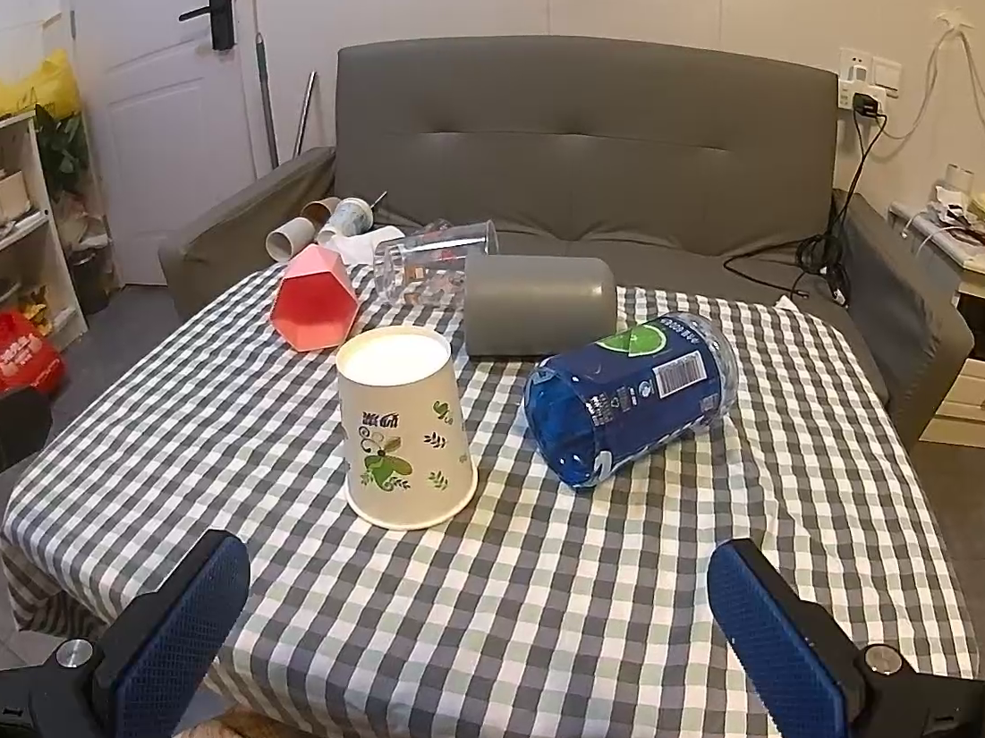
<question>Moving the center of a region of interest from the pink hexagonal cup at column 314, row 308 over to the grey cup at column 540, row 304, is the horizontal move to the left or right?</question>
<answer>right</answer>
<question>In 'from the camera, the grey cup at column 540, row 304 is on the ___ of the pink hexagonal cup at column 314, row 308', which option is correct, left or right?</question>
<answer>right</answer>
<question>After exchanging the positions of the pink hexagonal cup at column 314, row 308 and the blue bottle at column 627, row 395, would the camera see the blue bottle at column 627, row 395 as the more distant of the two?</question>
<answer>yes</answer>
